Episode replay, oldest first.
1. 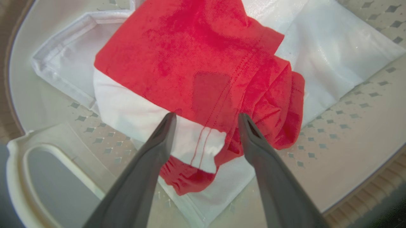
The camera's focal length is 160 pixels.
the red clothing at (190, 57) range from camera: 12.8 centimeters.
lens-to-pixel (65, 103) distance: 11.6 centimeters.
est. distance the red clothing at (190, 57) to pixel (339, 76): 15.4 centimeters.
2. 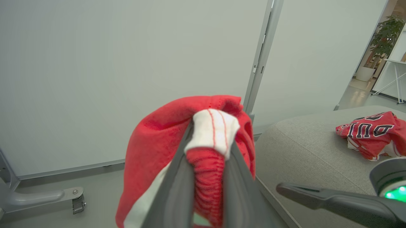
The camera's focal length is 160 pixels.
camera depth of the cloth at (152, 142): 9.4 centimeters.
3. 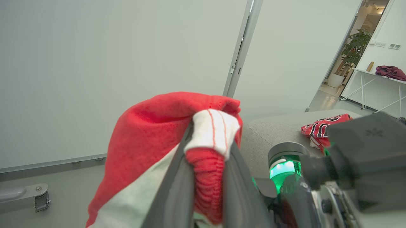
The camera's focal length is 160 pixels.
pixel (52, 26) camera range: 38.4 centimeters.
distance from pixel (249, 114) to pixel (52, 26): 97.0 centimeters.
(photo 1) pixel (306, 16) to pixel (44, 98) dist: 24.5 centimeters.
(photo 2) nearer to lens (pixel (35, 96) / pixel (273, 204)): Pixel (35, 96).
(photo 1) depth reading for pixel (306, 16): 15.9 centimeters.
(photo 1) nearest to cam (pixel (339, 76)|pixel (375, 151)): Pixel (375, 151).
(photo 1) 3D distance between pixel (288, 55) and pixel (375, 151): 11.4 centimeters.
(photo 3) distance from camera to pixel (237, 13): 63.7 centimeters.
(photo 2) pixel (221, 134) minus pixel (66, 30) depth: -32.5 centimeters.
